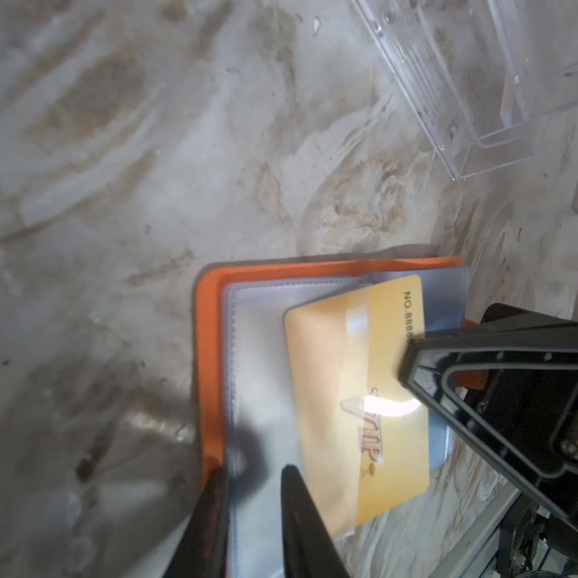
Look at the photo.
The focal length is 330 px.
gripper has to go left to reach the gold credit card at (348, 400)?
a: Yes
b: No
b
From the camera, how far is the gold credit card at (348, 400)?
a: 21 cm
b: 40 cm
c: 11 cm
c
